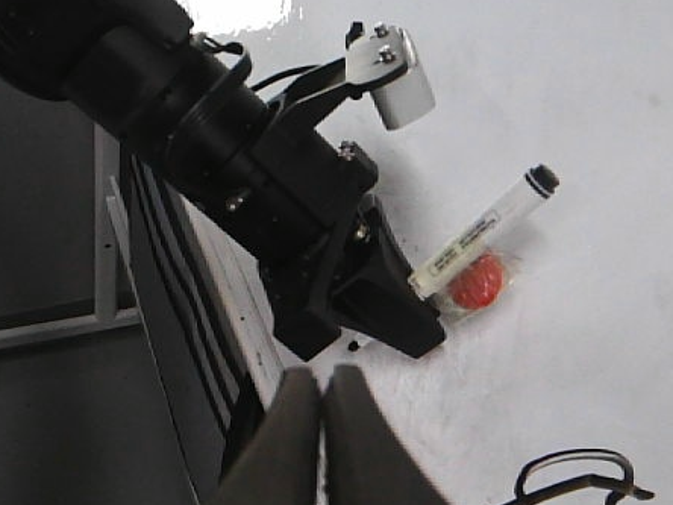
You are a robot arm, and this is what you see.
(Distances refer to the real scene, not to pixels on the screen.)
Point column 94, row 184 lies at a distance from point column 137, row 175 of about 365 mm.
In this image, the depth of point column 328, row 282 is roughly 309 mm.
Point column 597, row 435 is at a depth of 321 mm.
The image puts point column 137, row 175 at a depth of 809 mm.
From the viewpoint of this photo, point column 209, row 82 is 293 mm away.
